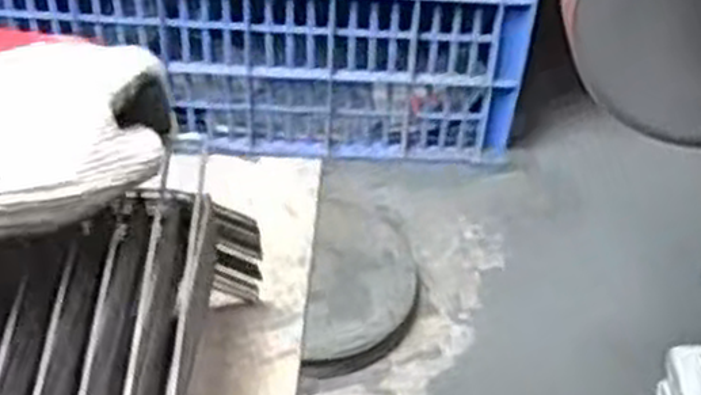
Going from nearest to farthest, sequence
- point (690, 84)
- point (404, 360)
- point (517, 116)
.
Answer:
point (690, 84) < point (404, 360) < point (517, 116)

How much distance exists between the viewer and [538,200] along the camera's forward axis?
157.7 cm

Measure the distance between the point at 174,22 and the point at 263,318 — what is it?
3.027ft

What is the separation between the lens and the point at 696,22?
87.4cm

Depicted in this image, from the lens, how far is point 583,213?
1.541 meters

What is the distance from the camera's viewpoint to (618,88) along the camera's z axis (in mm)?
930

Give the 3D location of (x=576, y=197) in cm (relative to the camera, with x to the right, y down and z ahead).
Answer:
(33.9, 0.0, 156.7)

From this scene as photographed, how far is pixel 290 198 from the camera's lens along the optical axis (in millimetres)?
787

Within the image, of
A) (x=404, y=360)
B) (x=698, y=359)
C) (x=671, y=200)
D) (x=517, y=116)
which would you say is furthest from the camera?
(x=517, y=116)

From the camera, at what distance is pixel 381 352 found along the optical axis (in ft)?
4.394

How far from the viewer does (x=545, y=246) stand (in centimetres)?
151.8

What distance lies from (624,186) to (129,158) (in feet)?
3.686

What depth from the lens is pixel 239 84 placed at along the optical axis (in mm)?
1617

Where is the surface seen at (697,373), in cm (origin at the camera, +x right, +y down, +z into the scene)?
(22.2, 11.3, 66.7)

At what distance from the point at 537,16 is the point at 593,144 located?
0.763 feet

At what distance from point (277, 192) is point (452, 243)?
774mm

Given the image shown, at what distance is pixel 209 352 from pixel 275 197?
14.5 centimetres

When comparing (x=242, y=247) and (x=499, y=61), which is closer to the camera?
(x=242, y=247)

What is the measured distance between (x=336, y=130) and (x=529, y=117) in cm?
30.5

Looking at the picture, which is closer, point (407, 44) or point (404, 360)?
point (404, 360)

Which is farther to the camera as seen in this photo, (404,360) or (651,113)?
(404,360)

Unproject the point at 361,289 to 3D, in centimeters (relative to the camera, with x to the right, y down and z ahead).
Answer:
(1.5, 11.7, 136.3)

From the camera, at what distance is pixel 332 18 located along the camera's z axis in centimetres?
153.3
